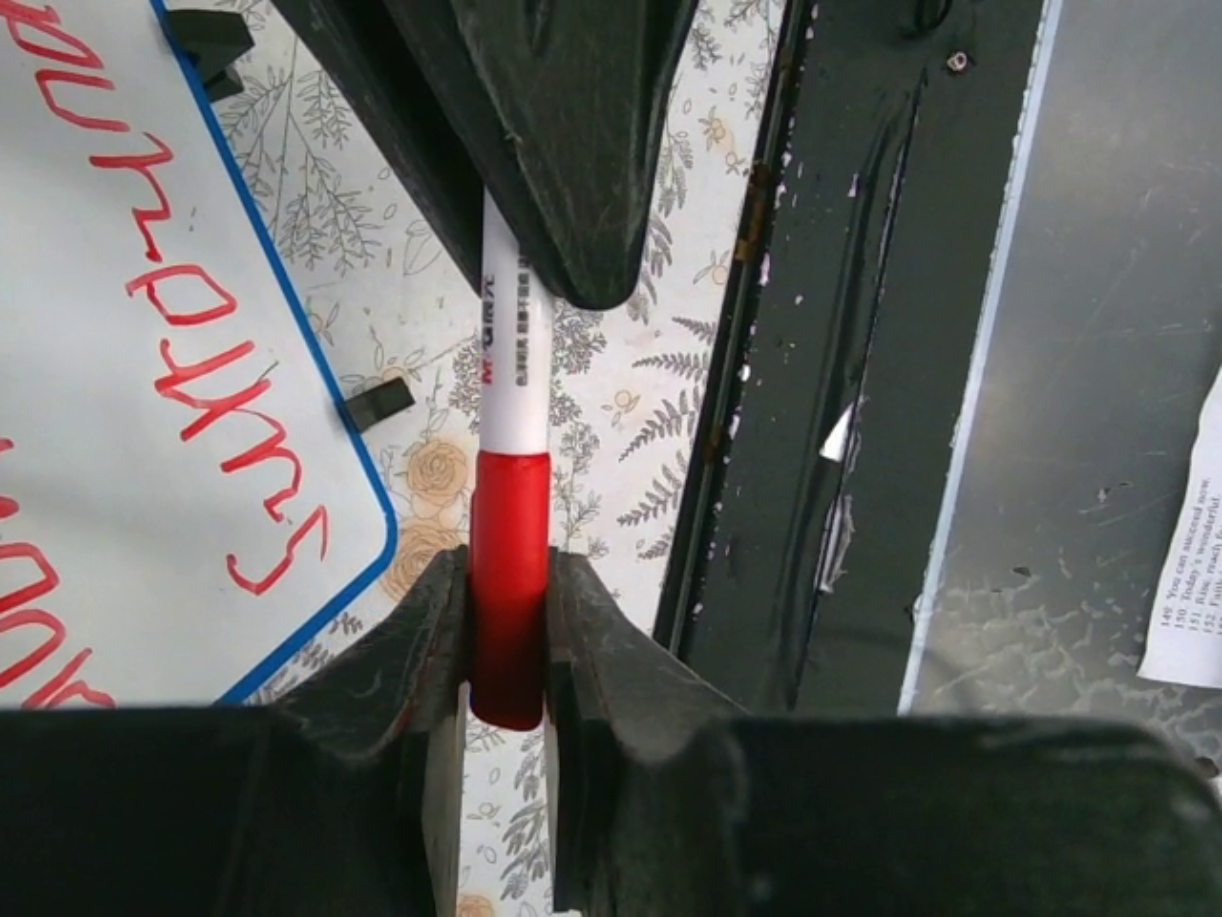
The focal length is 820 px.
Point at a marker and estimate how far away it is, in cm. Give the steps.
Position in the image: (516, 304)
Edge pixels: (505, 726), (516, 241)
Size in the image = √((516 − 505)² + (726 − 241)²) = 485 px
Actual size ≈ 6.9 cm
Distance = focal length × actual size ÷ size in the image = 820 × 6.9 ÷ 485 = 11.7 cm
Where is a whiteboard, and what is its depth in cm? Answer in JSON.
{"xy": [56, 505], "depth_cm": 21.9}
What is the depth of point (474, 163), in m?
0.099
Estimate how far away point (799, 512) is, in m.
0.400
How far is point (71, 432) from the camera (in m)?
0.228
